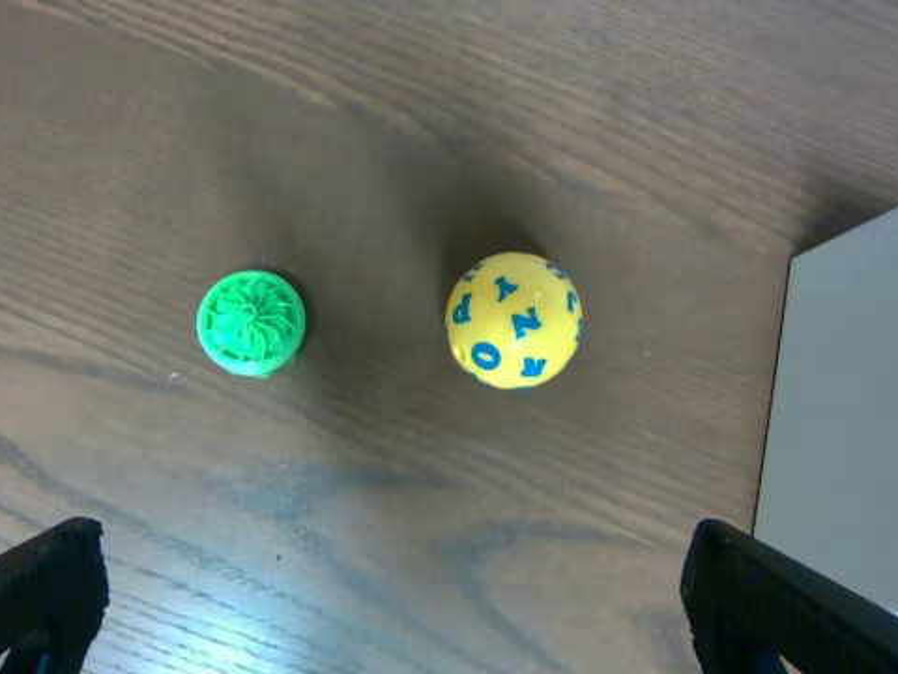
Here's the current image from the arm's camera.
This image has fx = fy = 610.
Q: Are my finger tips less than 100 mm off from the yellow ball at (513, 317)? Return a boolean.
A: False
Q: The green ridged toy at (251, 321) left of the gripper? Return a boolean.
A: True
Q: In gripper-forward terms, how far away is the green ridged toy at (251, 321) from the tips, in mm? No need to be exact.
A: 193 mm.
